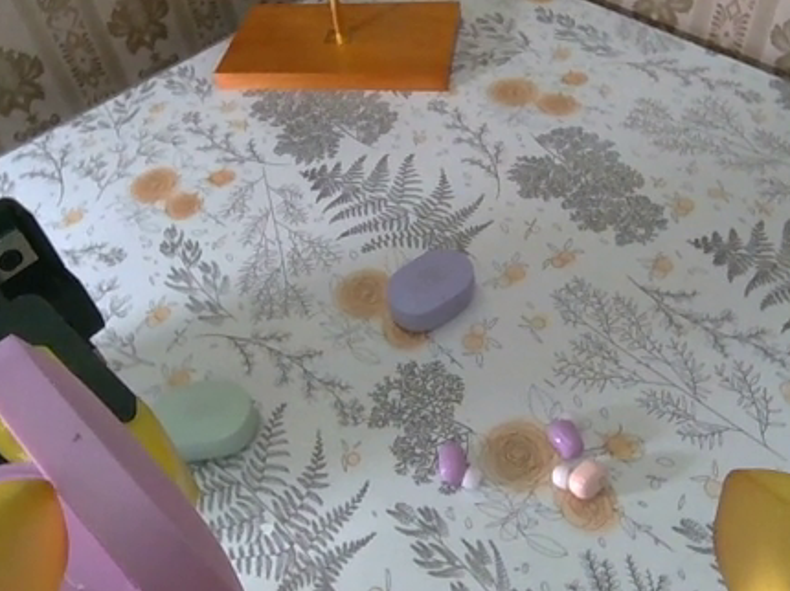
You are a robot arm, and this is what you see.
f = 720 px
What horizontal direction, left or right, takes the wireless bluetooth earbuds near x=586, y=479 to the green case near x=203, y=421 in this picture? Left
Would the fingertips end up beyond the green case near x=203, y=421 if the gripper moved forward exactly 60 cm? Yes
